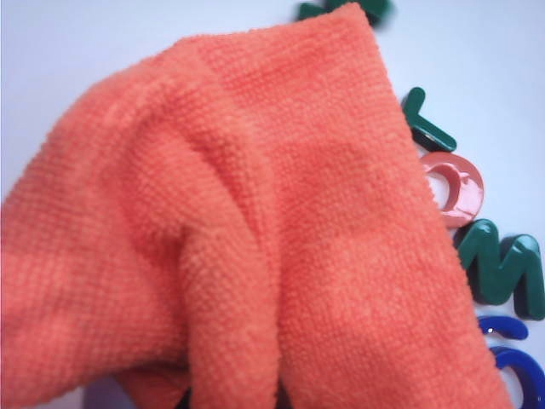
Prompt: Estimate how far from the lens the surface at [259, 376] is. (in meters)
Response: 0.074m

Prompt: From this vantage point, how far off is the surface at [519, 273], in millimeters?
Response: 111mm

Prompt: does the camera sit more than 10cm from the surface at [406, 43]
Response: yes

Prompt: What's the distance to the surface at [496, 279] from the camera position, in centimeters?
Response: 11.0cm

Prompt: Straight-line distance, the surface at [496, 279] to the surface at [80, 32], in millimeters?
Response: 140mm

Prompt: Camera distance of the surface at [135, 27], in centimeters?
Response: 11.6cm

